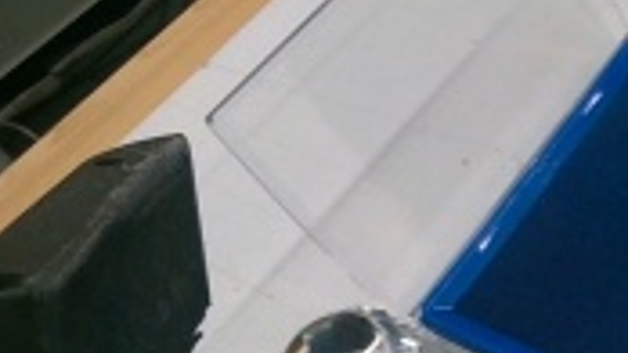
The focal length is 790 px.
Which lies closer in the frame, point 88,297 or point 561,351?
point 88,297

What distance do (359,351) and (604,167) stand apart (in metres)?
0.120

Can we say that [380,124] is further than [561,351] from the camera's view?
Yes

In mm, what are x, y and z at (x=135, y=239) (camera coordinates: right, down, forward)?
(-19, 7, 91)

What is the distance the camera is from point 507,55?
263 millimetres

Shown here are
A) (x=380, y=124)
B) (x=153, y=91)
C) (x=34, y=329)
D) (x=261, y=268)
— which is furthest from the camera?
(x=153, y=91)

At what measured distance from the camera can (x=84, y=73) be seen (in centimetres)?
198.6

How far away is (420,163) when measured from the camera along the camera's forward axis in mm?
247

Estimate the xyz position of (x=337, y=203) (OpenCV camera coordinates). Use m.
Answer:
(0.008, 0.008, 0.229)

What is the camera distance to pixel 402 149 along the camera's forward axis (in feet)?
0.798

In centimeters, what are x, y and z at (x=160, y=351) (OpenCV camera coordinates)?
(-1.8, 2.1, 9.6)

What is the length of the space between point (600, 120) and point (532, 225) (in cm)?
4.7

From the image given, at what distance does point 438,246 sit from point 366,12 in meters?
0.076

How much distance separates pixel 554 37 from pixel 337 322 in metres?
0.154

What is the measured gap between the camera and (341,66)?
228 mm

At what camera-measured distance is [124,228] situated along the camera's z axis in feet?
0.289

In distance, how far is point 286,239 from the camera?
0.303m

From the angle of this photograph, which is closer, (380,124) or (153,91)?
(380,124)

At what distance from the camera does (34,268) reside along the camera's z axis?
76mm

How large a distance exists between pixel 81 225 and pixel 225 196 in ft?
0.836

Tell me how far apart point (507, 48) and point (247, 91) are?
9.9 centimetres

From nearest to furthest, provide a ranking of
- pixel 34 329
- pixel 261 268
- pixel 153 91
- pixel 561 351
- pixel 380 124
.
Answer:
pixel 34 329 < pixel 561 351 < pixel 380 124 < pixel 261 268 < pixel 153 91

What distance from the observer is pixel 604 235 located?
22.1 cm
